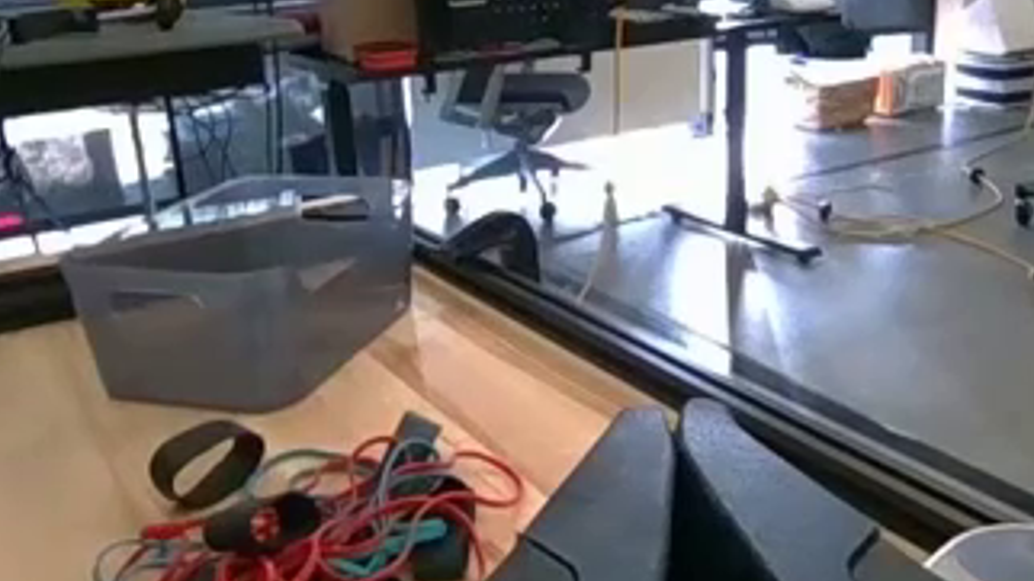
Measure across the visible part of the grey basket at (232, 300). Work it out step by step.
True span ≈ 19.5 cm
Edges: (96, 353), (409, 239)
Span in pixels = √((409 − 96)² + (353 − 239)²) = 333 px
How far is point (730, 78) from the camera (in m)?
3.44
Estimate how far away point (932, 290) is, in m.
3.09
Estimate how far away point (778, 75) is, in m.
4.82
